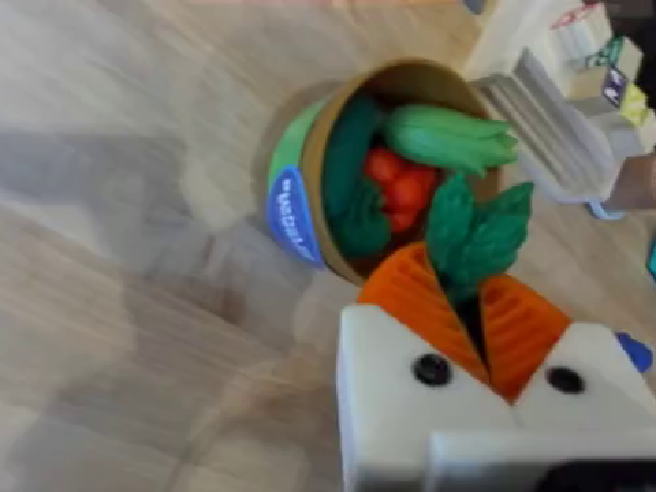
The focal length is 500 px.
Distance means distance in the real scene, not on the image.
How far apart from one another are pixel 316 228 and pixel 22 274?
16.4 centimetres

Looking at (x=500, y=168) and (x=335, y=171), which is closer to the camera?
(x=335, y=171)

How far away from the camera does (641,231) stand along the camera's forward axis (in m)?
0.60

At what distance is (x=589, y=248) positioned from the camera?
21.66 inches

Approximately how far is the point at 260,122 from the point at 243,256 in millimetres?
92

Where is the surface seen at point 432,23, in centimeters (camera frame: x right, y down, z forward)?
(8.6, -18.2, 41.2)

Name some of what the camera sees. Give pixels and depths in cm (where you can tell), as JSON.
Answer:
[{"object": "bucket", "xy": [299, 205], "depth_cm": 27.3}, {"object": "vegetable", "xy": [474, 235]}]

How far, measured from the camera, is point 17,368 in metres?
0.27

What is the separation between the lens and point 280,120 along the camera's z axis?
34.7 cm

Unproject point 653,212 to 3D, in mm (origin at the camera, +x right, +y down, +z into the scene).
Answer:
(399, -41, 615)

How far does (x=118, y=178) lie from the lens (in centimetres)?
29.5

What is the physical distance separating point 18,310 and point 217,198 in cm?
13.1

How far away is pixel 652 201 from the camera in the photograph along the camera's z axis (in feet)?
1.62

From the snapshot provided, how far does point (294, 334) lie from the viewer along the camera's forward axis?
1.191 ft

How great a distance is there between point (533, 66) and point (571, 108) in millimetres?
56

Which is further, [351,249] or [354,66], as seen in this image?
[354,66]

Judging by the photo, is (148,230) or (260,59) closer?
(148,230)

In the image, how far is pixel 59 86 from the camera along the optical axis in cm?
27.6
